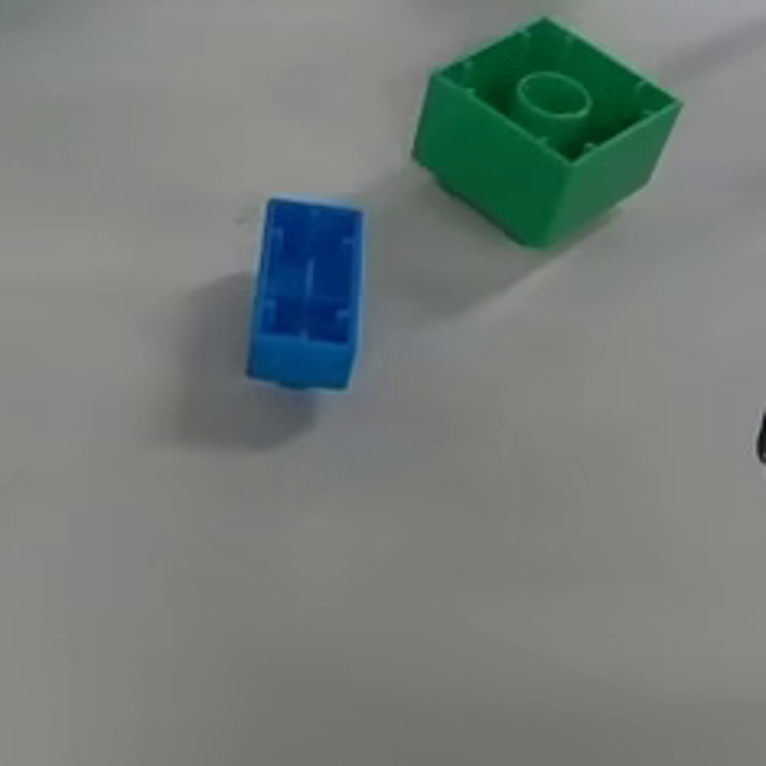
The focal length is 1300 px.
[INFO] breadth of the small blue block located at (x=311, y=275) (mm): 15
[INFO] breadth of the green block located at (x=542, y=128) (mm): 39
[INFO] the green block located at (x=542, y=128) depth value (mm): 215
[INFO] the small blue block located at (x=311, y=275) depth value (mm): 196
